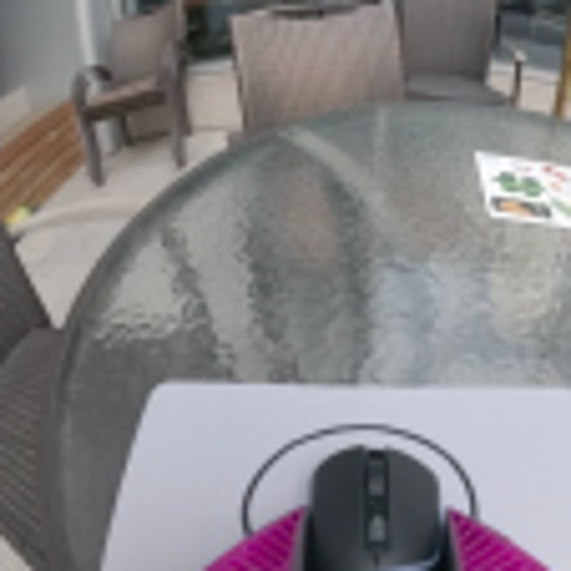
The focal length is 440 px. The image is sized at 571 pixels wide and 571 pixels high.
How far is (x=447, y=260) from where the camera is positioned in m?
0.337

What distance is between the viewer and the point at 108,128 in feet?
9.356

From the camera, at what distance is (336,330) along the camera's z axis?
0.294 m

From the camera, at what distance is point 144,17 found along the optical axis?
7.771 ft

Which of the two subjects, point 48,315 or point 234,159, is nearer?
point 234,159

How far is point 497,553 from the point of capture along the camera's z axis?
0.340 ft

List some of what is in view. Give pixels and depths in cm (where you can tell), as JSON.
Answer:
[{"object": "white rectangular mat", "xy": [270, 447], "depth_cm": 23.1}, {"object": "black computer mouse", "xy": [366, 543], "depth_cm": 14.1}, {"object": "round glass table", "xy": [411, 234]}]

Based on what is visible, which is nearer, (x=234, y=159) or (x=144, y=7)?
(x=234, y=159)

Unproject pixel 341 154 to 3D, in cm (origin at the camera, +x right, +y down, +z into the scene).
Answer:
(6.1, -15.8, 50.9)

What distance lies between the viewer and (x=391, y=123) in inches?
22.62

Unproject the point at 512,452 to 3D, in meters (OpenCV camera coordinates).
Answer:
(0.121, 0.089, 0.204)

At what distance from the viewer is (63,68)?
249.4 centimetres

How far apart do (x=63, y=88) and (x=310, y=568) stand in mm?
3329

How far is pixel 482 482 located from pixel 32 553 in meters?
0.657

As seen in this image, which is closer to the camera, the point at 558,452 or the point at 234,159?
the point at 558,452

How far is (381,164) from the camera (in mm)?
478

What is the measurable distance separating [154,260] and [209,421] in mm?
190

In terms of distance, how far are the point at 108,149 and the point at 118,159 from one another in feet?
0.689
